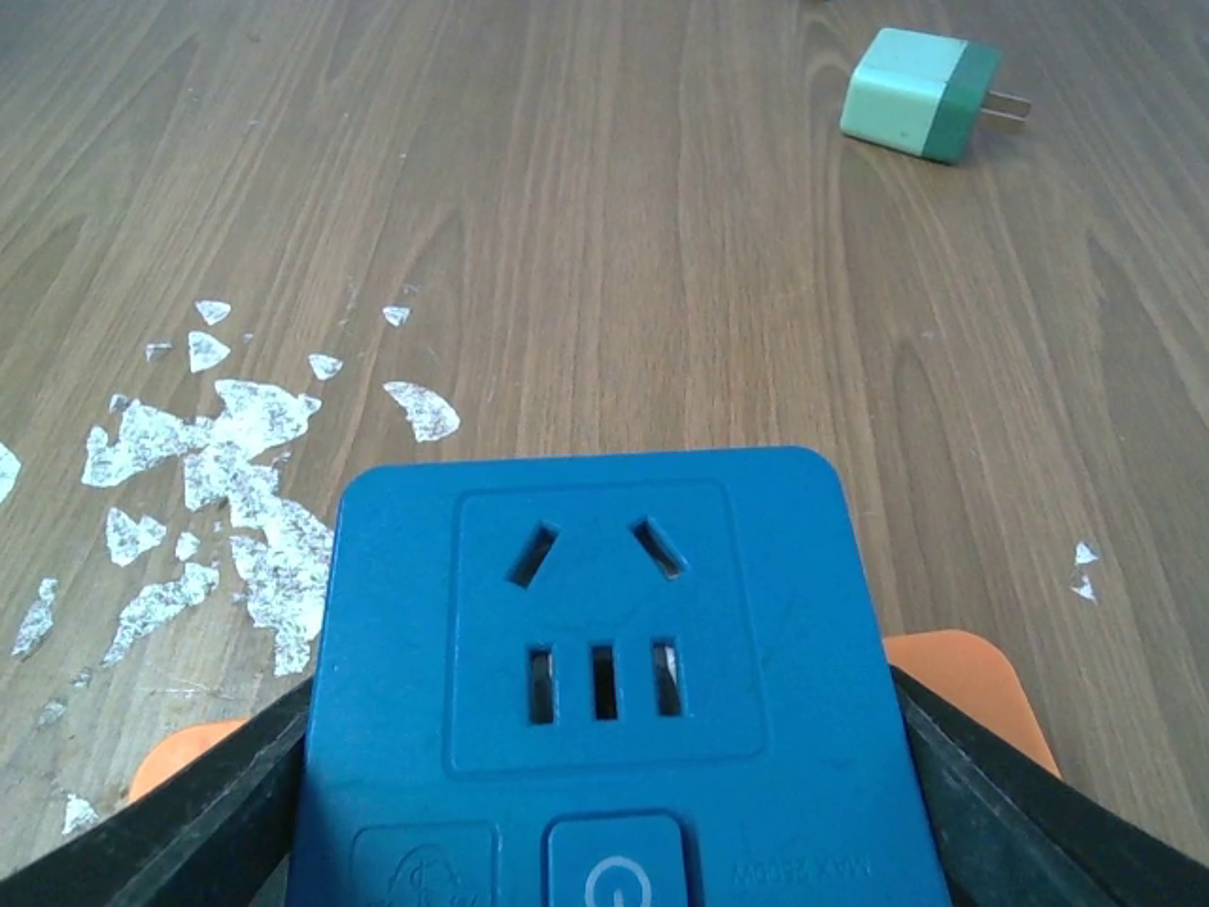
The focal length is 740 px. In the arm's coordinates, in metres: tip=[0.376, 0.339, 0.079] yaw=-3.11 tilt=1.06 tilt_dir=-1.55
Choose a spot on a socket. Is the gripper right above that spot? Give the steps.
Socket: pixel (605, 700)
Where the gripper would land: (611, 710)
Offset right in the image ≈ 0.000 m
Offset up in the image ≈ -0.005 m
Image right, in the arm's axes = (cos(yaw), sin(yaw)) = (cos(-3.11), sin(-3.11)) = (-1.000, -0.032)
Image up, in the arm's axes = (-sin(yaw), cos(yaw)) = (0.032, -1.000)
Move = offset right * image right + offset up * image up = 0.000 * (-1.000, -0.032) + (-0.005) * (0.032, -1.000) = (0.000, 0.005) m
New position = tip + move = (0.376, 0.339) + (0.000, 0.005) = (0.376, 0.344) m
Length of the move = sqrt(0.000^2 + 0.005^2) = 0.005 m
Lined up (within 0.02 m)? 0.005 < 0.02, so yes
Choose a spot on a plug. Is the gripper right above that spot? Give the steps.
Plug: pixel (920, 95)
Where the gripper would land: (611, 710)
Offset right in the image ≈ 0.109 m
Offset up in the image ≈ 0.218 m
Image right, in the arm's axes = (cos(yaw), sin(yaw)) = (cos(-3.11), sin(-3.11)) = (-1.000, -0.032)
Image up, in the arm's axes = (-sin(yaw), cos(yaw)) = (0.032, -1.000)
Move = offset right * image right + offset up * image up = 0.109 * (-1.000, -0.032) + 0.218 * (0.032, -1.000) = (-0.102, -0.221) m
New position = tip + move = (0.376, 0.339) + (-0.102, -0.221) = (0.274, 0.118) m
Length of the move = sqrt((-0.102)^2 + (-0.221)^2) = 0.243 m
Lined up (within 0.02 m)? 0.243 >= 0.02, so no
